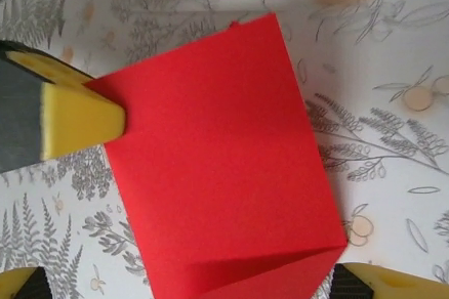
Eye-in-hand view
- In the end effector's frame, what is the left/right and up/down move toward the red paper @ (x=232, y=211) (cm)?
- right 2.0 cm, down 3.8 cm
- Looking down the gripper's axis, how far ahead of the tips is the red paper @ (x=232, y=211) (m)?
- 0.080 m
